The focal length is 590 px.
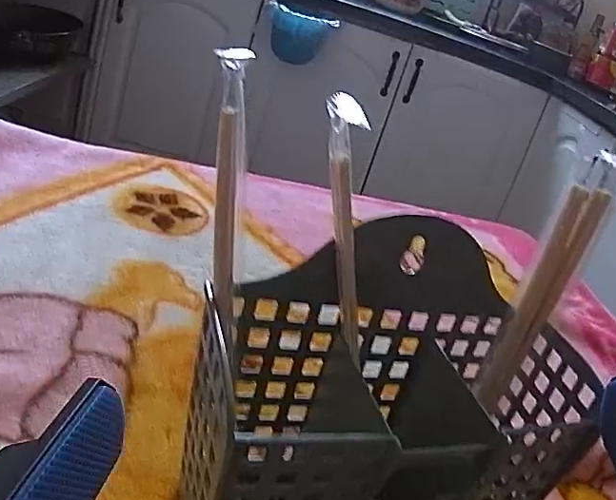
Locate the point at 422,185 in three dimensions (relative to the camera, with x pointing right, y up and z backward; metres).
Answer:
(0.321, 0.181, -1.629)

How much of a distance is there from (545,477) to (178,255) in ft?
1.063

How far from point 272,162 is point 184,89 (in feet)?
1.049

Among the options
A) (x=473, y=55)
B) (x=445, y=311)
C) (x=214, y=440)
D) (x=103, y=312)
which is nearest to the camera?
(x=214, y=440)

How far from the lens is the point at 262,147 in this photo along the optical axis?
1608 millimetres

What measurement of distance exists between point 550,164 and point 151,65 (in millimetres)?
1098

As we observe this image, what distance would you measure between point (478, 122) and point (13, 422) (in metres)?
1.469

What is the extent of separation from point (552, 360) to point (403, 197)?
4.573ft

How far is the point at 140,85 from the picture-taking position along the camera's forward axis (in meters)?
1.540

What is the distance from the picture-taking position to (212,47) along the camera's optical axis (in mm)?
1482

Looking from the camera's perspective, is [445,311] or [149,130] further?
[149,130]

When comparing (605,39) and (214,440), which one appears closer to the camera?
(214,440)

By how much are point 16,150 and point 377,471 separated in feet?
1.650

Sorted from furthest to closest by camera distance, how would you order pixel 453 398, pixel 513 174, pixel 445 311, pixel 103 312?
pixel 513 174, pixel 103 312, pixel 445 311, pixel 453 398

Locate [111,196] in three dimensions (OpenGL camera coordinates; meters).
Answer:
(-0.182, 0.049, -0.522)

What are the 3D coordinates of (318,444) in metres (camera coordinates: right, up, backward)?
(0.003, -0.066, -0.191)

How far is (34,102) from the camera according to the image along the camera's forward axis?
150.3cm

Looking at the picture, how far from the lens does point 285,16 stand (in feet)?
4.394

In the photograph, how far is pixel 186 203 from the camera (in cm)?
55.0

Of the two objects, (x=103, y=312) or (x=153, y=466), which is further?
(x=103, y=312)

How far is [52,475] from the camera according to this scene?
8.4 centimetres

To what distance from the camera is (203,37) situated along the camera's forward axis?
57.97 inches

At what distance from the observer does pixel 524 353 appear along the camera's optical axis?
0.927 feet
